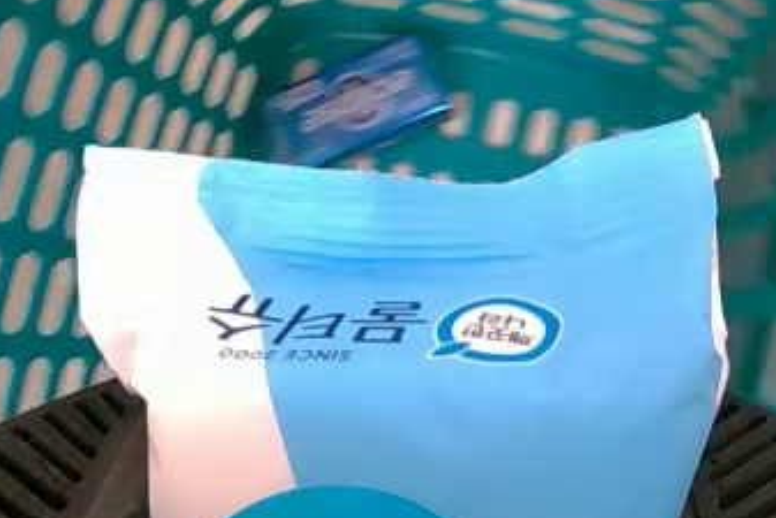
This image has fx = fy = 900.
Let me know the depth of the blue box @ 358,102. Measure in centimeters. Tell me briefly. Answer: The distance between the lens and the blue box @ 358,102 is 38 centimeters.
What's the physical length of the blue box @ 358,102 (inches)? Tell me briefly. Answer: The object referred to as the blue box @ 358,102 is roughly 3 inches long.
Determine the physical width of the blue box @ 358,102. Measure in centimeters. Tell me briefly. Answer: The width of the blue box @ 358,102 is 4 centimeters.
